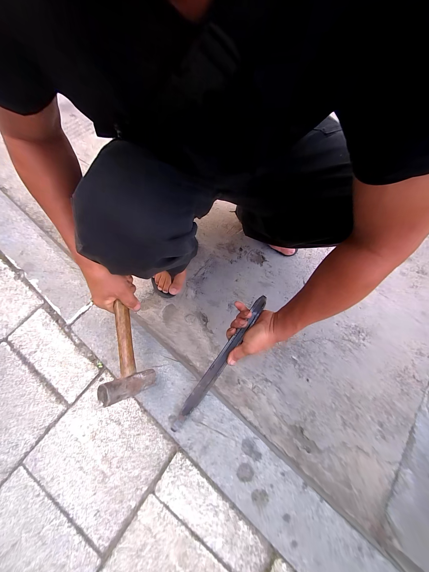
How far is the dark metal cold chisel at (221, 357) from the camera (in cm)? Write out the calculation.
Edge pixels: (266, 297), (172, 430)
Real size ~ 37.8 cm
Size in pixels = sqrt((266 - 172)**2 + (430 - 297)**2) = 163 px
Focal length ~ 200 px
Depth = focal length * real size / size in pixels = 200 * 37.8 / 163 = 46.4 cm
